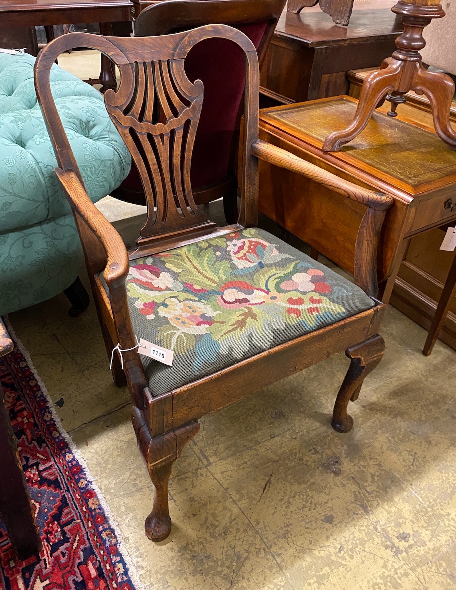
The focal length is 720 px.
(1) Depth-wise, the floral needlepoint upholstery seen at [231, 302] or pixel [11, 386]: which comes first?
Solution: The floral needlepoint upholstery seen at [231, 302] is closest.
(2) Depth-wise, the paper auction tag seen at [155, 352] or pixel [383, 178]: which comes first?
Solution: The paper auction tag seen at [155, 352] is closest.
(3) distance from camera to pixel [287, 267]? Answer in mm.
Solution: I'd say 1396 mm.
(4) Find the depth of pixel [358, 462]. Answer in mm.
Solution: Maybe 1508 mm.
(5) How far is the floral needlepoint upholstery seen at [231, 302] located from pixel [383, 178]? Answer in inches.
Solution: roughly 15.5 in
